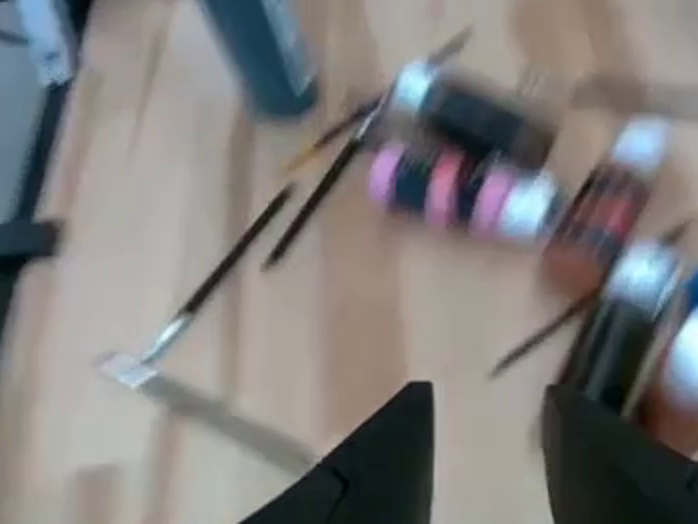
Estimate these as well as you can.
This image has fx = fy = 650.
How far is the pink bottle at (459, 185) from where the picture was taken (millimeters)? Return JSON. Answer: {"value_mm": 342}
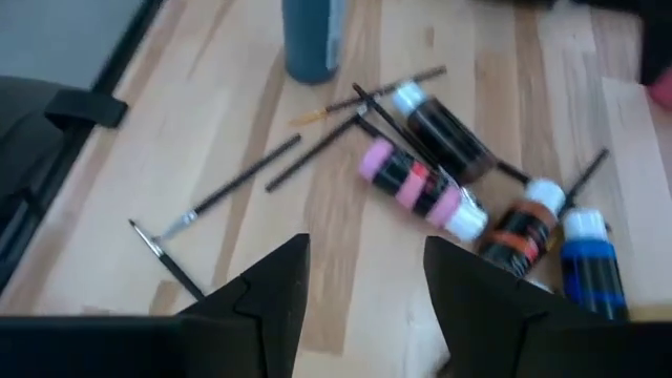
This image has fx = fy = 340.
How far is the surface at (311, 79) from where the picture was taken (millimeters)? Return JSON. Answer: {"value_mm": 308}
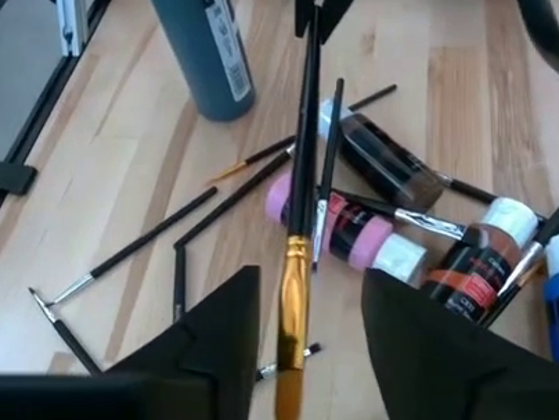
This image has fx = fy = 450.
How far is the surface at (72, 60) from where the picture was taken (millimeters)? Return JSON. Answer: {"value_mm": 428}
